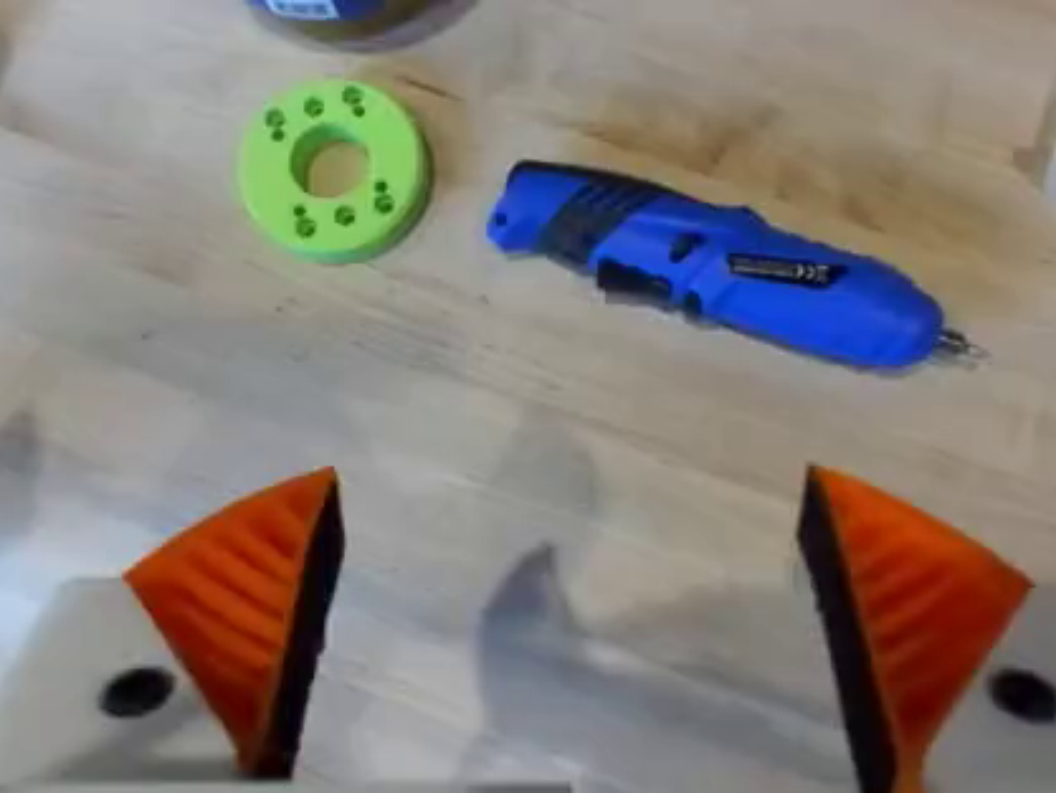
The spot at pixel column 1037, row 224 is 0 millimetres above the table.
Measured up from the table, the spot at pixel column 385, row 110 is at 21 millimetres.
